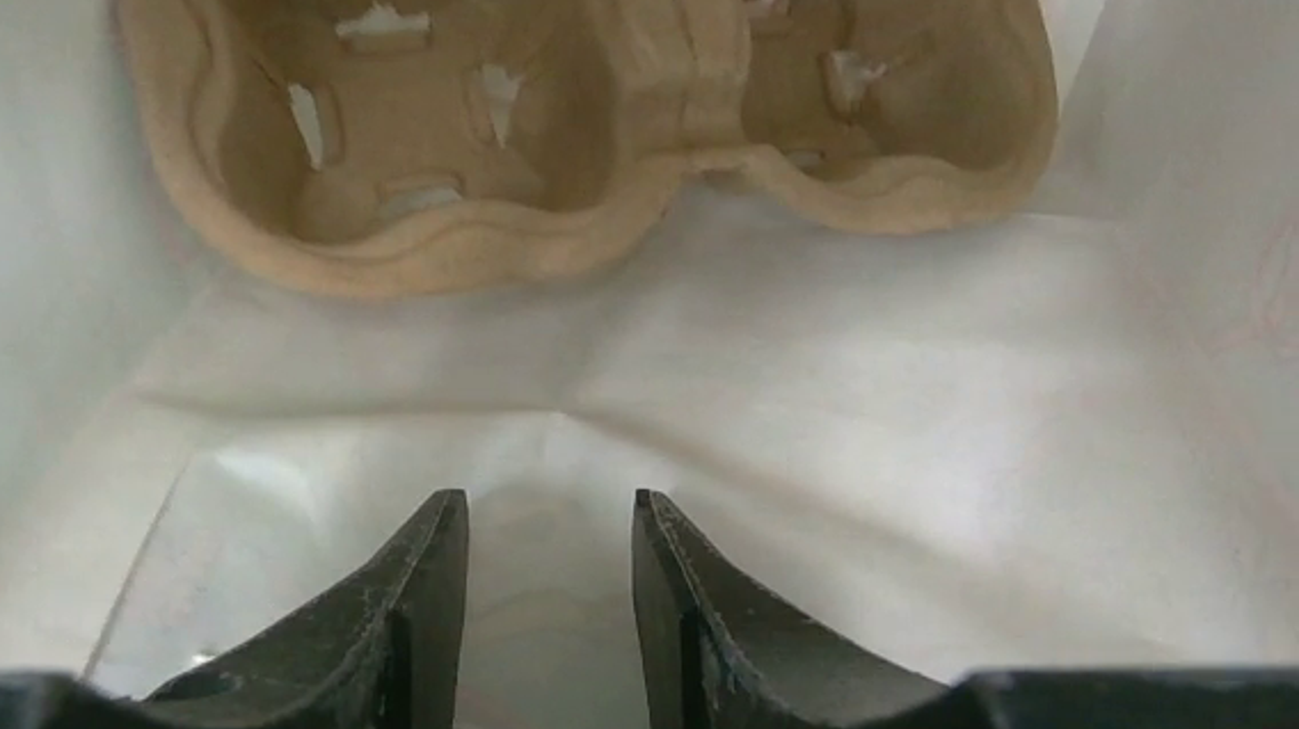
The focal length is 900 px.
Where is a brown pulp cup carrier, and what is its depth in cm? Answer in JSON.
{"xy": [604, 46], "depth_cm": 19.6}
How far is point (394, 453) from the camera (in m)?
0.192
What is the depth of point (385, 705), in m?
0.082
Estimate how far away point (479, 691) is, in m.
0.158
